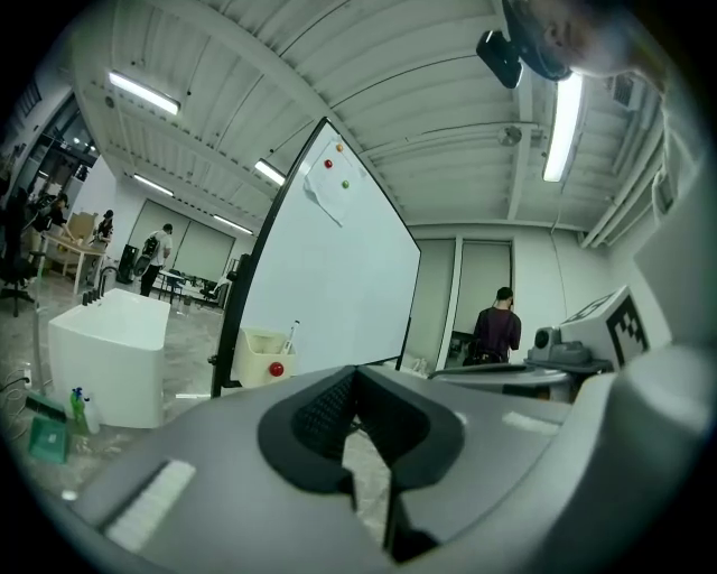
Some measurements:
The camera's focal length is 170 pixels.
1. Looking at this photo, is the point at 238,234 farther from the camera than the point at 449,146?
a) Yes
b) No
a)
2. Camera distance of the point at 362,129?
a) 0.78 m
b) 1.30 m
b)
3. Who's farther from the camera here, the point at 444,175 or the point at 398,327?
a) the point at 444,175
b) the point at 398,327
a)
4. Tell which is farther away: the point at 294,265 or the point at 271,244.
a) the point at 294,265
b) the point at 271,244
a)
